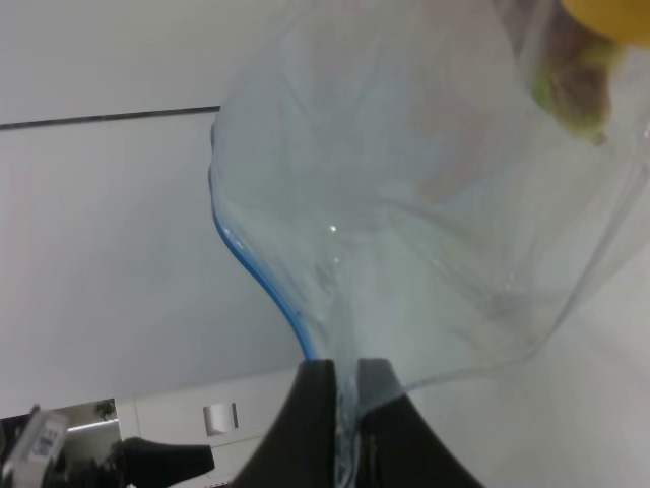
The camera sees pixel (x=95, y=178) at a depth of 519 millimetres.
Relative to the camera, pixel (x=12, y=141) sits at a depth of 497 millimetres.
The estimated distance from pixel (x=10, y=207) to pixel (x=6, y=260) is 46 millimetres.
